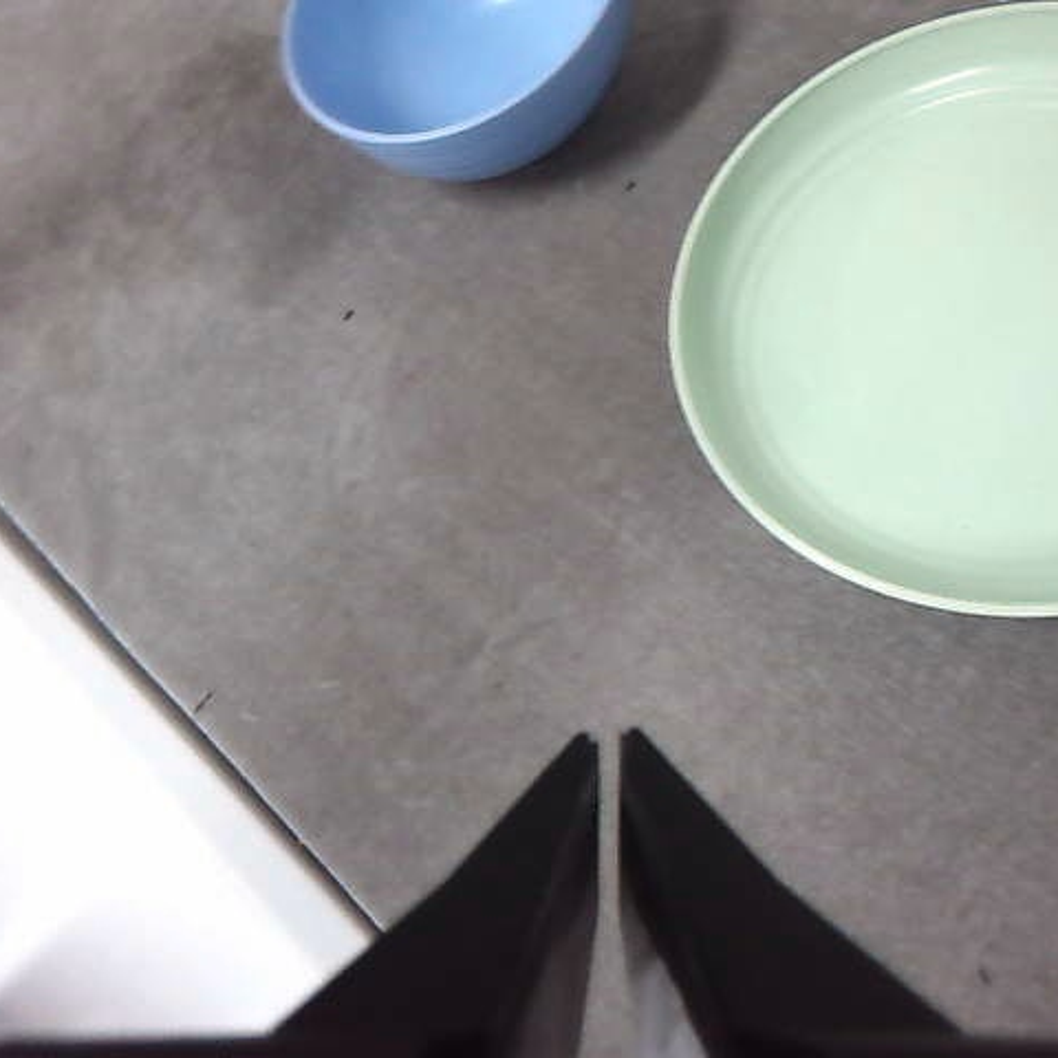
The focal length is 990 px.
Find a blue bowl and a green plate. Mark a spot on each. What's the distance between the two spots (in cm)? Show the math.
Blue bowl: pixel (457, 78), depth ≈ 41.4 cm
Green plate: pixel (995, 300), depth ≈ 31.5 cm
Difference across the image ≈ 21.7 cm
Depth difference = 41.4 - 31.5 = 9.9 cm
Total distance = sqrt(difference across the image^2 + depth difference^2) = sqrt(21.7^2 + 9.9^2) = 23.9 cm
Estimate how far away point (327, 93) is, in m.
0.378
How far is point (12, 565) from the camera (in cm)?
40.5
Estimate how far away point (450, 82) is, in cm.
41.4
